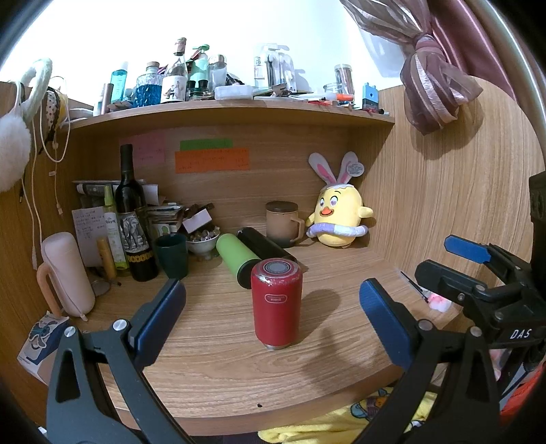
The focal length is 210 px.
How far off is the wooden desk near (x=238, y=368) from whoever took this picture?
~22.3 cm.

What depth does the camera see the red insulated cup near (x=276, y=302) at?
~21.9 cm.

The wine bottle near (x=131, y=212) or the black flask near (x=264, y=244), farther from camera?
The black flask.

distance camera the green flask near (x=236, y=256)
~41.3 cm.

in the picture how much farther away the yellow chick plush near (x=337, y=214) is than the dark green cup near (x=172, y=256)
~14.5 cm.

